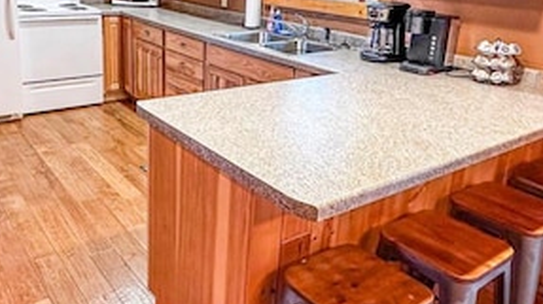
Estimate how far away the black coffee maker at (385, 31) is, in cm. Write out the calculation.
Endpoints: (385, 1), (385, 62)
Real size ≈ 33.9 cm
Size in the image = 62 − 1 = 61 px
Focal length ≈ 500 px
Depth = focal length × real size / size in the image = 500 × 33.9 / 61 = 277.9 cm
